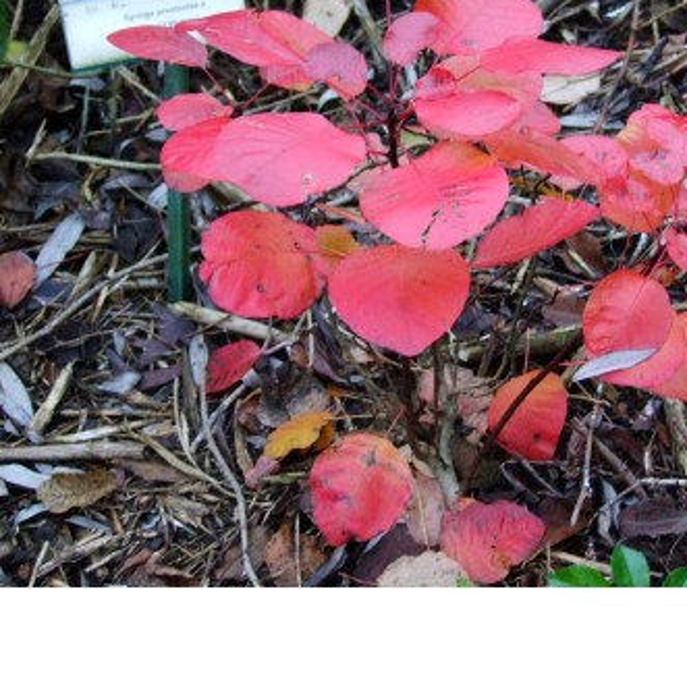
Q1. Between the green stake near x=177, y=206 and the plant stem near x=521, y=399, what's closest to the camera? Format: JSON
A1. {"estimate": "plant stem"}

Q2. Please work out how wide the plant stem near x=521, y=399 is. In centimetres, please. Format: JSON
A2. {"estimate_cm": 0.5}

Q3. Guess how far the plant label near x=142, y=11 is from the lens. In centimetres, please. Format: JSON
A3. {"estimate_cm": 122.7}

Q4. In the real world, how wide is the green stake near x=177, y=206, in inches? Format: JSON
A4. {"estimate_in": 0.6}

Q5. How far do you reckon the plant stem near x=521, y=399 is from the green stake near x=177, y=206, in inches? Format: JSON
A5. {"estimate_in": 12.5}

